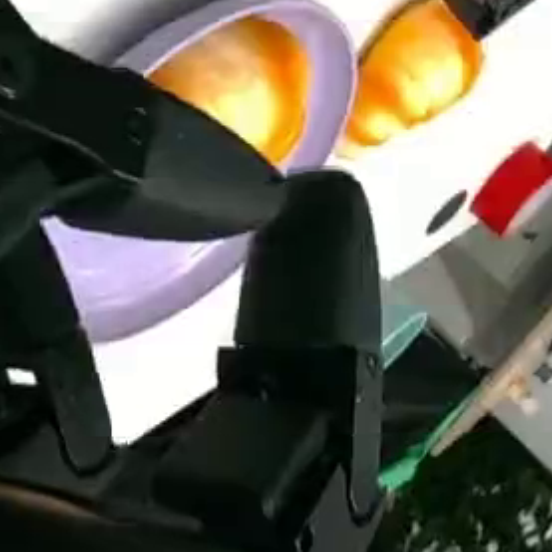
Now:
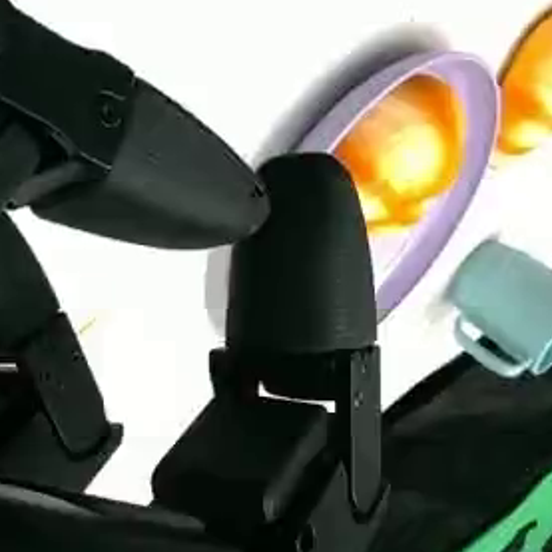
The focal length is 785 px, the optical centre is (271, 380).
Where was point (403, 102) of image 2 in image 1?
[238, 42]
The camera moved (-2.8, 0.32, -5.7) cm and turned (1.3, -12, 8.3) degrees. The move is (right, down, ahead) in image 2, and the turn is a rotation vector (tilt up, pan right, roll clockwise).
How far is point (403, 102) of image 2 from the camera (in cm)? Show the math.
Match in image 1: (238, 42)
Lens distortion: small
Without the rotation = (238, 42) rotated by (-1.3, 12, -8.3) degrees = (355, 57)
Shift in x = 355 − 403 = -48 px
Pixels from centre = 355 − 271 = 84 px
Depth = (focal length × move right − pixels from centre × move ahead) ÷ shift = (785 × (-2.8) − 84 × (-5.7)) ÷ (-48) = (-2198 − (-478.8)) ÷ (-48) = -1719.2 ÷ (-48) = 35.8 cm
